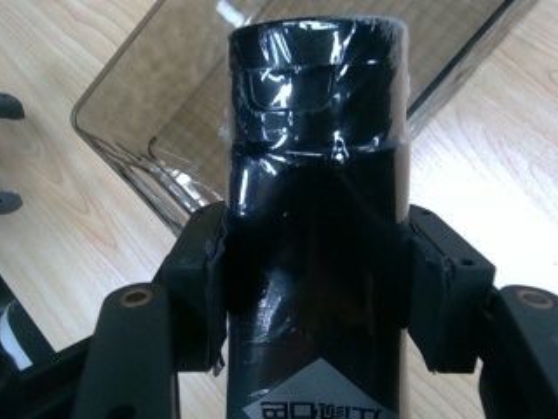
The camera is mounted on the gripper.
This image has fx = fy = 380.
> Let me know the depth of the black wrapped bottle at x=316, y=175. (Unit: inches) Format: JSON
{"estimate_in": 3}
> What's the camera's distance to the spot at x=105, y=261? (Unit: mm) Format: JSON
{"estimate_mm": 299}
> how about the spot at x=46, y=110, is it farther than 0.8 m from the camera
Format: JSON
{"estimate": false}
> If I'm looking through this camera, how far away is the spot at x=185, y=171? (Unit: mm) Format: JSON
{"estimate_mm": 286}
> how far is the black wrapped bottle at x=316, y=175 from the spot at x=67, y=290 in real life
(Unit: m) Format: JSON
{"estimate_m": 0.30}
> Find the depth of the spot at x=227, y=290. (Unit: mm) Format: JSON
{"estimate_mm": 85}
